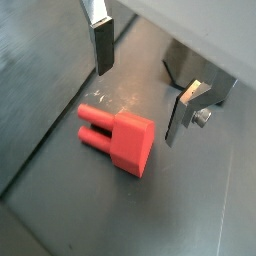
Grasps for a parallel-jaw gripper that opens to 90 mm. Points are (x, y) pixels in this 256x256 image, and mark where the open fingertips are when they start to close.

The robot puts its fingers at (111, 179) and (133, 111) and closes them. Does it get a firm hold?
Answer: Yes

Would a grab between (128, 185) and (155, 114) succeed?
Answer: Yes

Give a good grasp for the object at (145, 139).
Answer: [[102, 143], [162, 139]]

